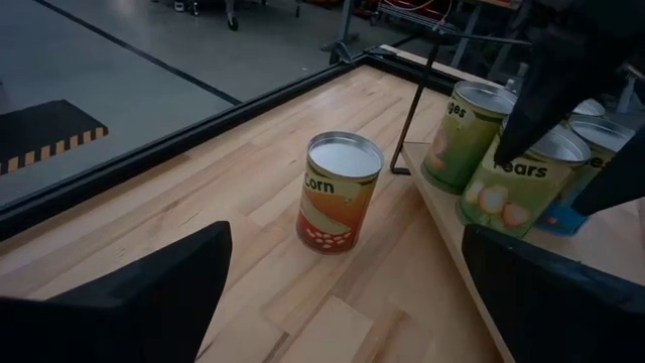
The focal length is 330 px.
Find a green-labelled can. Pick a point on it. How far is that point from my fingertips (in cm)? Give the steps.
Where the fingertips would meet: at (354, 241), depth ≈ 11.0 cm
Green-labelled can: at (482, 102), depth ≈ 29.8 cm
Forward = object depth − fingertip depth = 29.8 − 11.0 = 18.8 cm
Right of the fingertips ≈ 13.5 cm
Down from the fingertips ≈ -9.5 cm
Distance = √(forward² + right² + down²) = √(18.8² + 13.5² + (-9.5)²) = 25.0 cm
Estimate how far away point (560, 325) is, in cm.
7.1
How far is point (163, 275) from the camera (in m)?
0.07
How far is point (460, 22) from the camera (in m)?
3.12
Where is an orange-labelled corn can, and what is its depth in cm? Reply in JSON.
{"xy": [344, 166], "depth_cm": 27.1}
